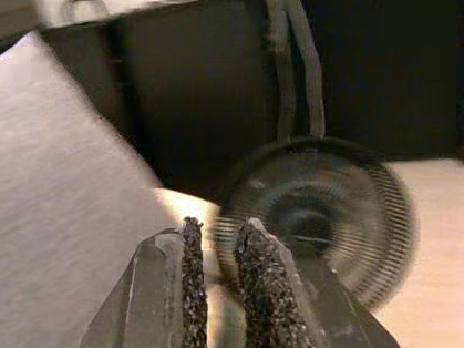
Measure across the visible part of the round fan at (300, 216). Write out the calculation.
True size: about 31.9 cm
Edges: (220, 205), (414, 232)
Size in pixels = sqrt((414 - 220)^2 + (232 - 205)^2) = 196 px
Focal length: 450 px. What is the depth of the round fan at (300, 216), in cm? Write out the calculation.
Depth = focal length * true size / size in pixels = 450 * 31.9 / 196 = 73.2 cm
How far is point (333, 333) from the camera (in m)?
0.067
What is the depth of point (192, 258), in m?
0.080
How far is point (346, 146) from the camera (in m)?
0.763
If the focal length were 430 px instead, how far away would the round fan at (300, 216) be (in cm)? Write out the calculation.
Depth = focal length * true size / size in pixels = 430 * 31.9 / 196 = 70.0 cm
